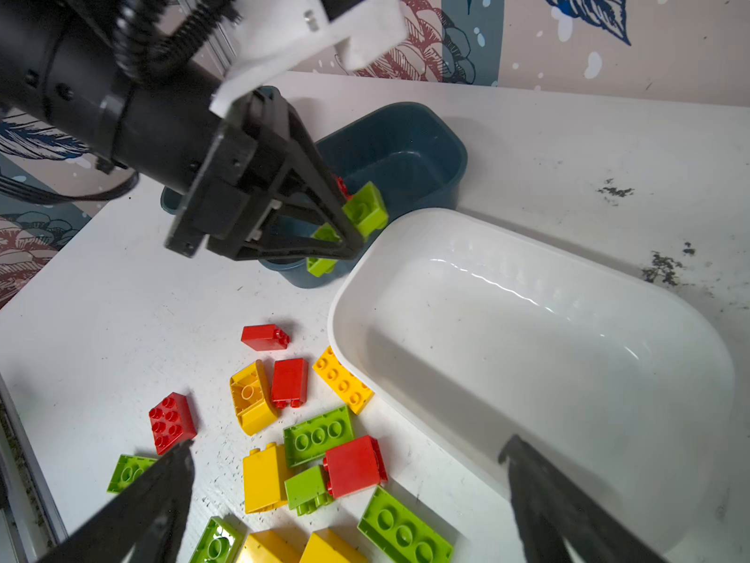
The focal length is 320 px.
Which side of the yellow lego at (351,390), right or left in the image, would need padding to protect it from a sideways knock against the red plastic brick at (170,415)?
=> left
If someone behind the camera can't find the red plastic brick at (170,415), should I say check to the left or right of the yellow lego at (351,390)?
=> left
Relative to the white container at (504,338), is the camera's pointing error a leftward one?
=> yes
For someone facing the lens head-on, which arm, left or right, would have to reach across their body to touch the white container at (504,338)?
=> right
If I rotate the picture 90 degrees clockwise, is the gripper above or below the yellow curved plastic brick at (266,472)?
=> below
